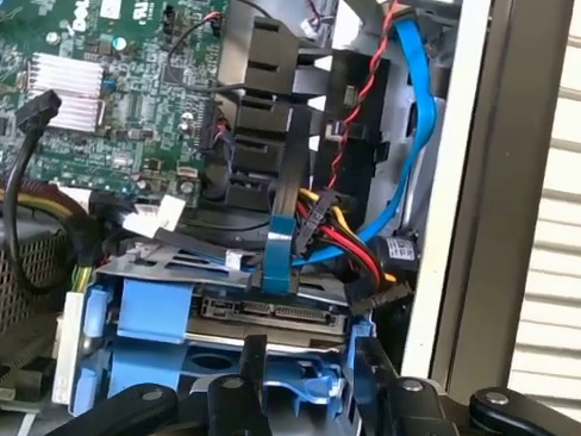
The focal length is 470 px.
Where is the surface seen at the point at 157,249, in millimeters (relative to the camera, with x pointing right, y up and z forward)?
(-72, -17, 254)

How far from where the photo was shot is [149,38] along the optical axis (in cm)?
30.9

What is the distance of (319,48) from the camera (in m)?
0.246

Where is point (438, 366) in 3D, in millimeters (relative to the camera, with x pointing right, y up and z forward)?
(57, -57, 181)

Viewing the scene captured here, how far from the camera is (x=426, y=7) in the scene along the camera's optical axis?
0.195 meters

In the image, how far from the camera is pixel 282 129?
246 mm

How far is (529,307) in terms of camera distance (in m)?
0.373

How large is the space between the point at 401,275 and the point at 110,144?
21.9cm

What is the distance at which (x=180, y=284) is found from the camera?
18.8 cm

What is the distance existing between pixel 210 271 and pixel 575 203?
29.8 cm

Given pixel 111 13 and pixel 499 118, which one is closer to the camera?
pixel 499 118

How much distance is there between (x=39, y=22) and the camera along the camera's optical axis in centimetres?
30.0

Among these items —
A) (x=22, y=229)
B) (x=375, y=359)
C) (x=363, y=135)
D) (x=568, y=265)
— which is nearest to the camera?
(x=375, y=359)

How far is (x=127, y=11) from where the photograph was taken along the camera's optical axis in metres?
0.307

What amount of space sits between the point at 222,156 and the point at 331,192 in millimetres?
182

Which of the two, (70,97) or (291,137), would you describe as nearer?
(291,137)

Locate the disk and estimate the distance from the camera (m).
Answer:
(280, 328), 0.193 m

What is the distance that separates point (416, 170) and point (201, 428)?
155mm
